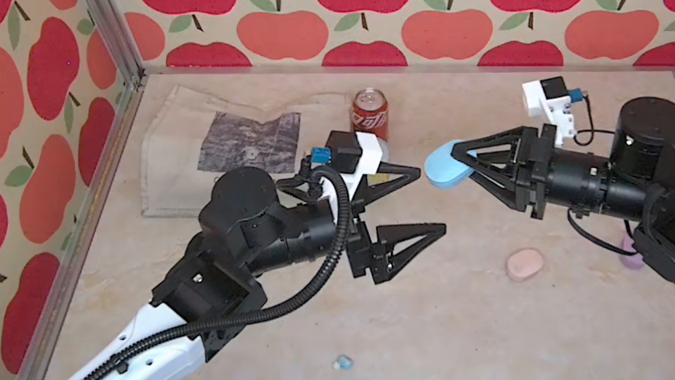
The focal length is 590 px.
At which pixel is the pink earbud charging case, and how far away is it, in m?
(521, 265), 0.928 m
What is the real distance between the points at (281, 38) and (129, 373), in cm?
84.4
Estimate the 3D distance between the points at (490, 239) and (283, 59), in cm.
59.7
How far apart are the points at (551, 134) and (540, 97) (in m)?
0.075
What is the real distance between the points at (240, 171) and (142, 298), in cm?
52.1
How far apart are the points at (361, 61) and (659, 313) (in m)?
0.739
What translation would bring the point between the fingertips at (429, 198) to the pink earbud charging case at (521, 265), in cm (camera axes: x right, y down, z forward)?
17.1, 14.3, 30.3
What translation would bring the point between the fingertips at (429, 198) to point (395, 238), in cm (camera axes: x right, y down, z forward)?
-3.8, 2.9, -6.8
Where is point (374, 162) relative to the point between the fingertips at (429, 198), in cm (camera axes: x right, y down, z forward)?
-5.8, -4.4, -8.0
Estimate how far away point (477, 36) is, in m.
1.220
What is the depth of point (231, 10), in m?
1.179
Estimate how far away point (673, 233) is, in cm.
50.4
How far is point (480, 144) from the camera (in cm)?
61.6
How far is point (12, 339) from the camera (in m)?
0.876
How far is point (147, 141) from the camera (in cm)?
99.3
